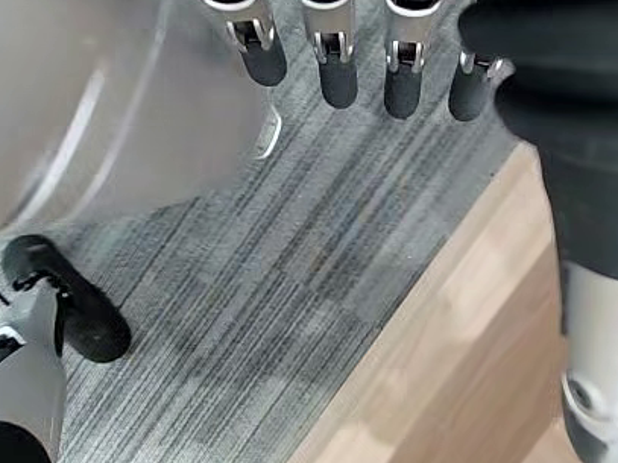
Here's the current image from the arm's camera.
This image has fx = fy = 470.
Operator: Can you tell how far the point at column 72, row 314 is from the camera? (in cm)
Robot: 58.6 cm
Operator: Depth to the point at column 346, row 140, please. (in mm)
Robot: 627 mm
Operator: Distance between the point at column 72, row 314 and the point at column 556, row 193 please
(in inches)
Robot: 24.2 in
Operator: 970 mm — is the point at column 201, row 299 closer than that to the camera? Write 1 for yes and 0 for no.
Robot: 1
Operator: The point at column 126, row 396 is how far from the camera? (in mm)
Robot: 669 mm
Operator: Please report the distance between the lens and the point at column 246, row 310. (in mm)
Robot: 666 mm
